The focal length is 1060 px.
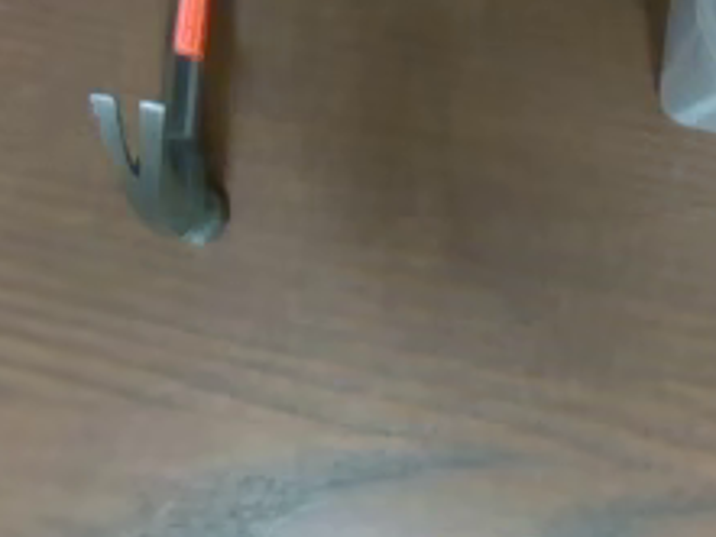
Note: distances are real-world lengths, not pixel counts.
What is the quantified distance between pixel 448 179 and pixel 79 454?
0.129 m

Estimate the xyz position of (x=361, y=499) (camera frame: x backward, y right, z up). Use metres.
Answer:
(-0.301, 0.001, -0.066)

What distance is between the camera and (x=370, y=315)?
30.4 cm

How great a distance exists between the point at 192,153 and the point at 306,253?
0.043 metres

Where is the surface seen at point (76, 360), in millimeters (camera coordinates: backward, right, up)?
(-309, -76, -27)

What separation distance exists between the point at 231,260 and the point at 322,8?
0.075 meters

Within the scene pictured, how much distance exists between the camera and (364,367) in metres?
0.303

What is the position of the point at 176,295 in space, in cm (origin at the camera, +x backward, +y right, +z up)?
(-30.8, -4.9, -0.9)

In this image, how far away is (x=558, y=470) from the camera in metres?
0.297

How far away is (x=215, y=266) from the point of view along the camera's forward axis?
308 millimetres

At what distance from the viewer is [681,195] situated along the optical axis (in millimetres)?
300

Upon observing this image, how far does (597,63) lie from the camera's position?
0.304 metres

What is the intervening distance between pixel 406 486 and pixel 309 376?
42mm

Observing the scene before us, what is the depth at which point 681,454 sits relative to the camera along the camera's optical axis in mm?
295

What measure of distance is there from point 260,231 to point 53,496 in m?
0.094

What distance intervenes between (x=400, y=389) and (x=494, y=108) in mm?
85

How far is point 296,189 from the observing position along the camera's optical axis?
308 mm

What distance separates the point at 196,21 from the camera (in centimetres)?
28.3
